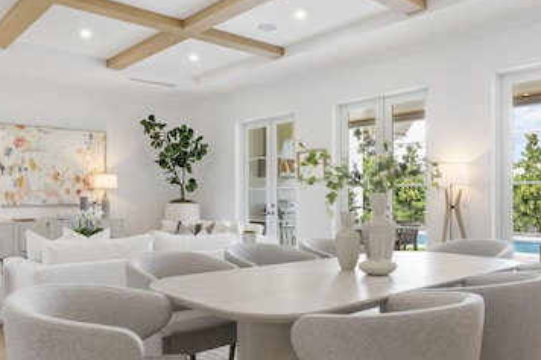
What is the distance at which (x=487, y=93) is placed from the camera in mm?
5220

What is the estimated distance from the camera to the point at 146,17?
5.13m

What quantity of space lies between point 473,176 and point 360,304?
399 centimetres

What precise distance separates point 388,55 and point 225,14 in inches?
87.9

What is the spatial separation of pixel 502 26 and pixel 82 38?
15.2ft

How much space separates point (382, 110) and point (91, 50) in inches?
149

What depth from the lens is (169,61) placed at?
697 centimetres

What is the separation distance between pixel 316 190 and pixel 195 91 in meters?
2.89

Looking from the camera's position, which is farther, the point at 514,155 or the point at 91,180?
the point at 91,180

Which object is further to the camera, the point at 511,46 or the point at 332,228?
the point at 332,228

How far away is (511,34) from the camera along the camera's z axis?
504cm

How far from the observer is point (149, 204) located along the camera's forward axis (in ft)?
28.8

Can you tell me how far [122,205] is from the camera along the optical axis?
844 centimetres

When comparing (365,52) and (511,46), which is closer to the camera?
(511,46)

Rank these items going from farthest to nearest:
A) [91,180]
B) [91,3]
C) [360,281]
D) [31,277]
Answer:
1. [91,180]
2. [91,3]
3. [31,277]
4. [360,281]

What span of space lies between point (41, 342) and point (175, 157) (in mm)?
7185

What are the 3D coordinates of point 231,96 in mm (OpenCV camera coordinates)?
(-653, -1405, 8536)

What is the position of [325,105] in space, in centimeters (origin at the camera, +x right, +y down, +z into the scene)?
(76, -101, 690)

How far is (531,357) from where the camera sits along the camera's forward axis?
6.20 ft

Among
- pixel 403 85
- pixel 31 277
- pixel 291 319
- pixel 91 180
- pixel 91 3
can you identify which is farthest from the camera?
pixel 91 180

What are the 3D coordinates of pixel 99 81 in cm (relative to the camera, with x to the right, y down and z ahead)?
(-253, -145, 750)

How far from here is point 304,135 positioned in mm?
7183

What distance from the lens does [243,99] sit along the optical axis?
8279 mm
